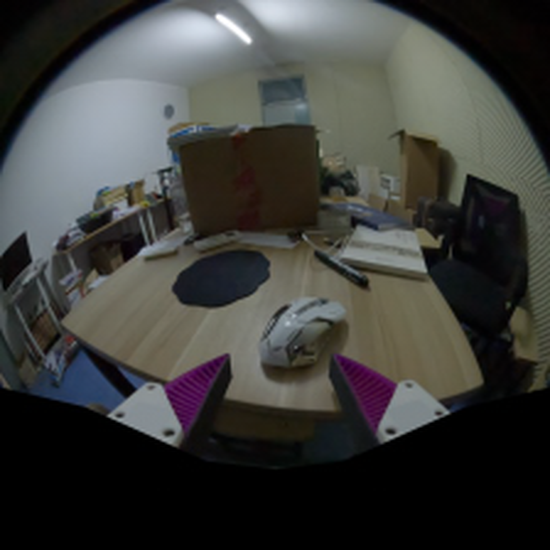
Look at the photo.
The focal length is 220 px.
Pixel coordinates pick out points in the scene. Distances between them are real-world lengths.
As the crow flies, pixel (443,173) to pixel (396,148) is 1768mm.
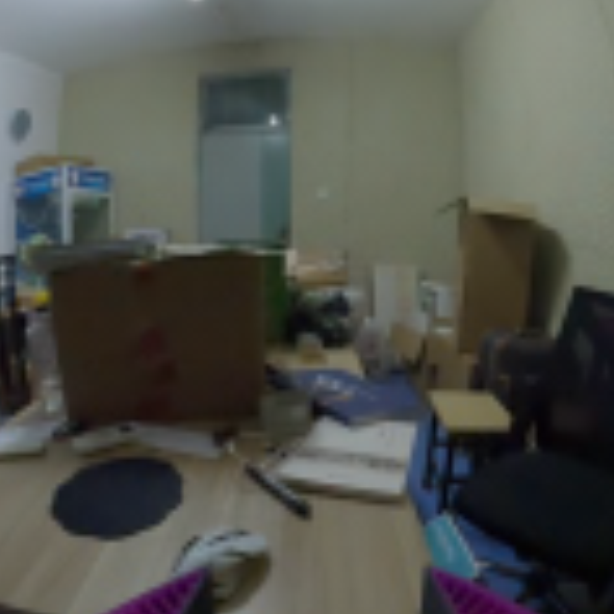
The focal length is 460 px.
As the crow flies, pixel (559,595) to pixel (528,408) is 614mm.
